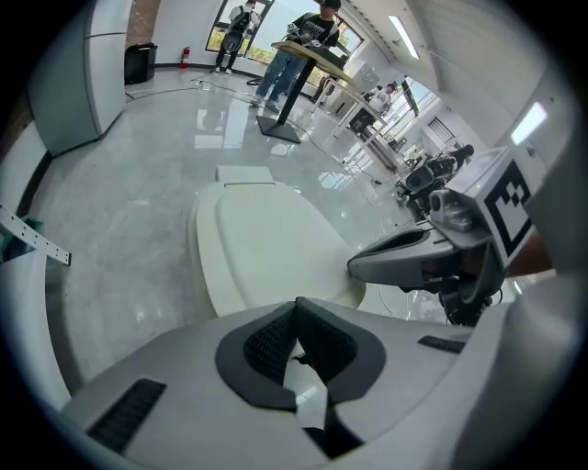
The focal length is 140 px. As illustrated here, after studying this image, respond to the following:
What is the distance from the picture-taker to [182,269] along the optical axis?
415 millimetres

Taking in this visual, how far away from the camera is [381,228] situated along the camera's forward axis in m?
1.235

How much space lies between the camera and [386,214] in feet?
4.770

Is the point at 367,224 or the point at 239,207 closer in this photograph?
the point at 239,207

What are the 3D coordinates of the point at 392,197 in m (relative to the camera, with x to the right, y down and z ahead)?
(1.539, -0.562, 1.929)

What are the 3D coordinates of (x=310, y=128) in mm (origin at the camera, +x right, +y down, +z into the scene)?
(189, -1415, 1612)

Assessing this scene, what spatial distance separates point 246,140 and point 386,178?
2.577m

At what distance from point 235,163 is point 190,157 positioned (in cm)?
26.1

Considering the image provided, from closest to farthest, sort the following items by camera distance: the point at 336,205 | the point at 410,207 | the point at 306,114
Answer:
the point at 336,205, the point at 306,114, the point at 410,207

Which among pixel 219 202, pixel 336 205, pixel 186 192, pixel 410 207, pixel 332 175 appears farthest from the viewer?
pixel 410 207

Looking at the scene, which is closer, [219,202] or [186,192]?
[219,202]

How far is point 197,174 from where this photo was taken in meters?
0.591

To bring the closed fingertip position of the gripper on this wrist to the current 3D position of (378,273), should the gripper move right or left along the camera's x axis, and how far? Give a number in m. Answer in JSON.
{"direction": "right", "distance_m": 0.065}

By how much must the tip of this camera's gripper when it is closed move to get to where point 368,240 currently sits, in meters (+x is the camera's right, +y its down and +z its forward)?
(0.566, 0.002, 0.916)

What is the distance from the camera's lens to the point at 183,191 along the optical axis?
52.3 centimetres

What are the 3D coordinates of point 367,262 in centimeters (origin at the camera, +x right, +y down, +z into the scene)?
(6.6, 2.7, 11.8)

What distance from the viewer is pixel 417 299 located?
991 millimetres

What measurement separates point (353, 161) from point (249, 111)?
4.712 feet

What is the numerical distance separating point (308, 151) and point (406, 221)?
1.769 metres

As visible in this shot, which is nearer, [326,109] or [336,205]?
[336,205]

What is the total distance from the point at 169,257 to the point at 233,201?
1.544ft

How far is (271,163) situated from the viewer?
87.9cm

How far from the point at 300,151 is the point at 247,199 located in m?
1.208

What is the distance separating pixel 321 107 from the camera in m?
2.997

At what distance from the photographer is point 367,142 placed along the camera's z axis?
243.3 centimetres

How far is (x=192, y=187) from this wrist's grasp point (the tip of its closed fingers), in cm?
71.5
